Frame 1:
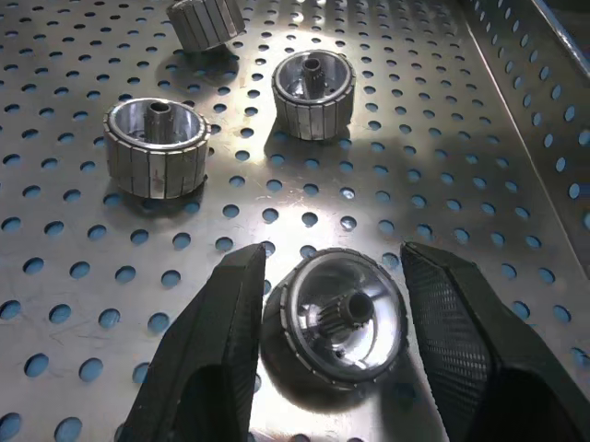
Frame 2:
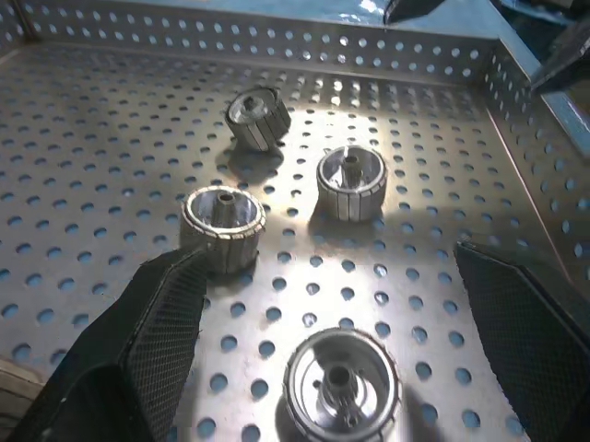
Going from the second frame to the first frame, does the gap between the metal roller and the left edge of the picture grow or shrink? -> Shrink.
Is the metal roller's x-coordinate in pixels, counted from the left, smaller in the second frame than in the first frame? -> No.
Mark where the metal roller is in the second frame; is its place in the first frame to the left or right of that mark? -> Left.
